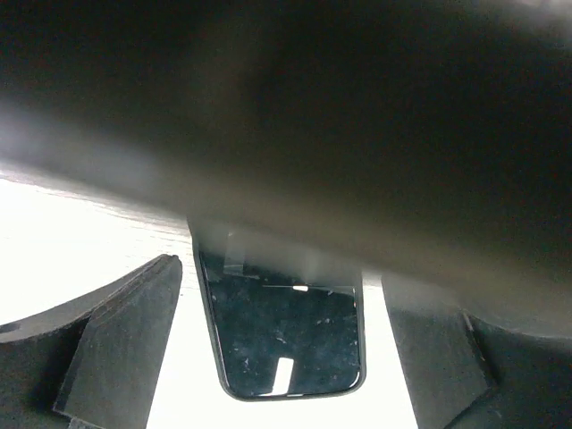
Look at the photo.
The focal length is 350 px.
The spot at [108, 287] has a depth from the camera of 10.3 centimeters.
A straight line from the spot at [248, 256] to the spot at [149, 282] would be 5.6 centimeters long.
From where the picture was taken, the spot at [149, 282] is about 11.4 centimeters away.
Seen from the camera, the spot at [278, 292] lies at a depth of 16.7 centimeters.
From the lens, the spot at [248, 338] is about 17.3 centimeters away.
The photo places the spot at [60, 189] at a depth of 16.5 centimeters.
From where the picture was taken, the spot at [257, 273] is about 16.5 centimeters away.
